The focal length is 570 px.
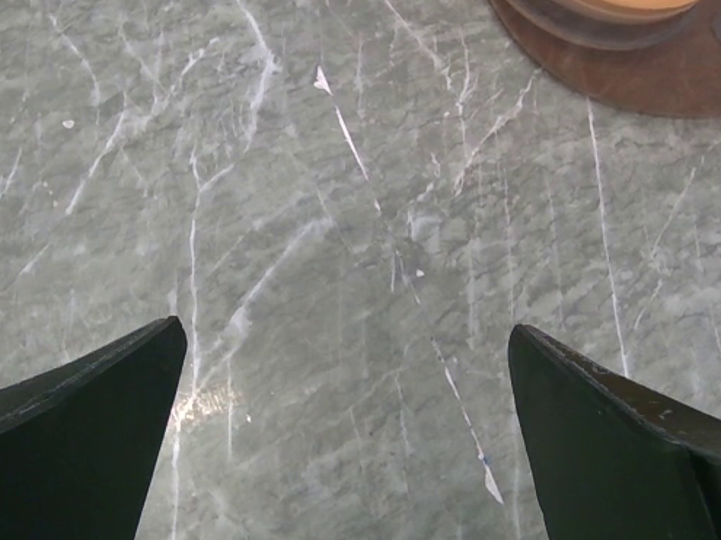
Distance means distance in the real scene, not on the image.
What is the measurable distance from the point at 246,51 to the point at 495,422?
0.32m

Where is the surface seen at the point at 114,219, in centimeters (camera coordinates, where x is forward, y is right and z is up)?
(36.6, -15.8, 3.3)

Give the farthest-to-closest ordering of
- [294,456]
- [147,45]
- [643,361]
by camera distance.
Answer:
[147,45] → [643,361] → [294,456]

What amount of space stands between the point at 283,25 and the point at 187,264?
0.20m

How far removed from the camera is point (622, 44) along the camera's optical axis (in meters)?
0.43

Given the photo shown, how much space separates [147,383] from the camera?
0.421ft

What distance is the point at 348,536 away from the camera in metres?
0.33

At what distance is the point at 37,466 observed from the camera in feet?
0.28

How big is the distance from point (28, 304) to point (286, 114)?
0.21 metres

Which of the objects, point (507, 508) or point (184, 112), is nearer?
point (507, 508)

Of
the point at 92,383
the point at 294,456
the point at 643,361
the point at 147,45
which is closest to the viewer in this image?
the point at 92,383

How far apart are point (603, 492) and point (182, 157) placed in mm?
355

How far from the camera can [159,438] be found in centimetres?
13.2

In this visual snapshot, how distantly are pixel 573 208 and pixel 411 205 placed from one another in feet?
0.40

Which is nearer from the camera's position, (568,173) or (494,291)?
(494,291)

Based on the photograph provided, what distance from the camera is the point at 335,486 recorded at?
33.2cm

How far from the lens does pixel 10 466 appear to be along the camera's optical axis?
8.0cm

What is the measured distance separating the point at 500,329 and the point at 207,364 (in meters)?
0.19

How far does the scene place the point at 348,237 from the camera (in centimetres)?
38.4

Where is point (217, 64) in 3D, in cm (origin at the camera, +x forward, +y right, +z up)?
(41.4, -10.4, 15.0)

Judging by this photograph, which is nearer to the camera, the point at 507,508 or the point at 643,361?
the point at 507,508

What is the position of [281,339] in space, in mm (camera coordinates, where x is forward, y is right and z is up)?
(356, -49, -43)

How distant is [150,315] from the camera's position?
1.148ft
